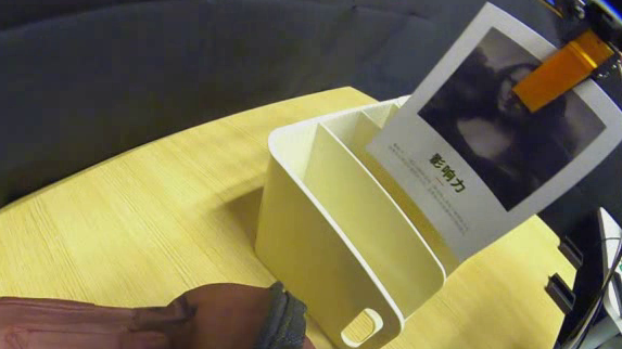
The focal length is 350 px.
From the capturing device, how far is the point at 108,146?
474 mm

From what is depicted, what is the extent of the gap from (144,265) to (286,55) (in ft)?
1.572

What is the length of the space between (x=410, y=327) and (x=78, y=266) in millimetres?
461

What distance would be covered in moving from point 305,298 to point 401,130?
0.807 feet

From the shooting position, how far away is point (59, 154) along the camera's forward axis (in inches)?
15.81

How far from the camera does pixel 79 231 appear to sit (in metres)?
0.392

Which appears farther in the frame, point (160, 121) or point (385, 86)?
point (385, 86)

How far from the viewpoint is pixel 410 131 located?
14.45 inches

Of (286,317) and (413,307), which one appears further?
(413,307)

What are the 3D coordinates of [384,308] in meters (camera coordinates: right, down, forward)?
(0.073, 0.130, 0.289)

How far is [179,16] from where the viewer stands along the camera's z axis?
387mm

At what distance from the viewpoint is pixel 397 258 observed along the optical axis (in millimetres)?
375

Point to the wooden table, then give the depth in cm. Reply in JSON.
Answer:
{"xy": [154, 202], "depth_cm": 46.7}

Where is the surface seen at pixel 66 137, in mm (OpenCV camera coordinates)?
(-324, -80, 392)

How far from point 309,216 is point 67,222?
0.347 metres

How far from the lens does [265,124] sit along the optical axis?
2.263 feet

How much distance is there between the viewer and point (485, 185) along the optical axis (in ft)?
1.049

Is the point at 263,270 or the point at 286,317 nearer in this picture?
the point at 286,317
